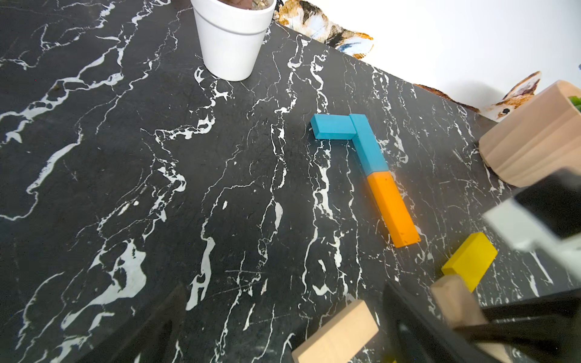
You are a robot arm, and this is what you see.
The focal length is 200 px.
The longest side of the teal block at (368, 149) is approximately three inches.
The depth of the teal block at (368, 149) is eleven inches.
By my estimate, the yellow block at (469, 263) is nine inches from the camera.
The tan block at (342, 337) appears at a camera distance of seven inches.
